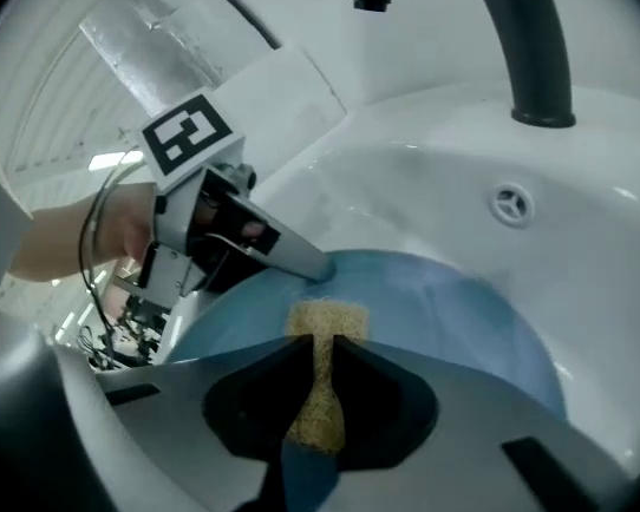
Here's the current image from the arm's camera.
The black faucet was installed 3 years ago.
So how far away from us is the yellow sponge at [328, 321] in this picture?
Looks like 4.7 in.
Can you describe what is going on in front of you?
My gripper's dark jaws are holding a yellowish sponge against a blue, rounded object in a white sink. On the left, a person's hand is working another gripper device with a black-and-white square marker on it, and its tip is at the edge of the blue object. A black faucet stands at the back of the sink.
For the log: distance between the yellow sponge at [328, 321] and the spot at [191, 283]?
I'd say 4.1 in.
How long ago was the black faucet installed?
3 years ago
What's the camera depth reading for the spot at [243, 93]?
The camera is 11.3 in from the spot at [243, 93].
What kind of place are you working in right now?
I'm working at a white sink basin.
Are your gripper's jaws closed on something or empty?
Closed on something
